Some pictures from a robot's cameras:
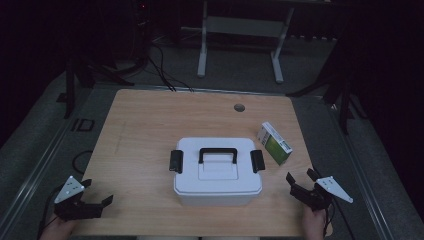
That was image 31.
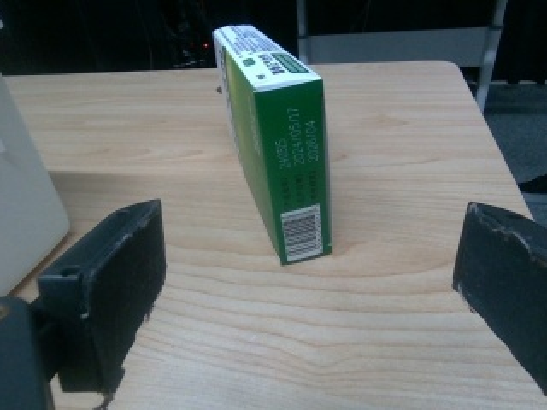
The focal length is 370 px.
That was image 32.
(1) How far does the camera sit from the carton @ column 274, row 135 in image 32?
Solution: 148 mm
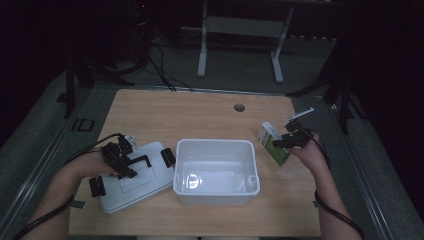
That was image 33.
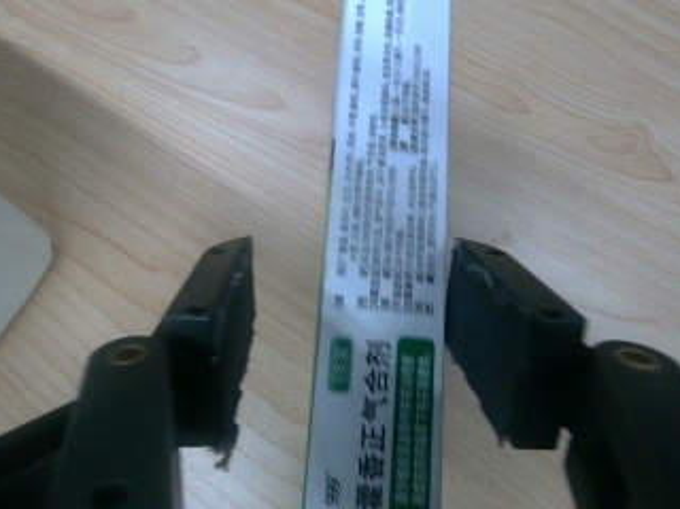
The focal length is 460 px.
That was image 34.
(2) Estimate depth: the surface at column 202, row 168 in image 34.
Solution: 201 mm
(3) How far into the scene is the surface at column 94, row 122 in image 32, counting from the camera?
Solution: 388 mm
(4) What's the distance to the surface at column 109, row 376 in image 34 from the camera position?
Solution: 63 mm
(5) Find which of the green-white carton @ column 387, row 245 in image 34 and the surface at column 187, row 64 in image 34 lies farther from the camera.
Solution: the surface at column 187, row 64 in image 34
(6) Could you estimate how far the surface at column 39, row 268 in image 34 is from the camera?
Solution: 177 mm
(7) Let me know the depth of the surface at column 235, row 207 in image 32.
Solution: 235 mm
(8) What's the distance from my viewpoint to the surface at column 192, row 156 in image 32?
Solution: 301 mm
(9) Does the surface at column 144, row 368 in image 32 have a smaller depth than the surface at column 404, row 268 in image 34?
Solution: no
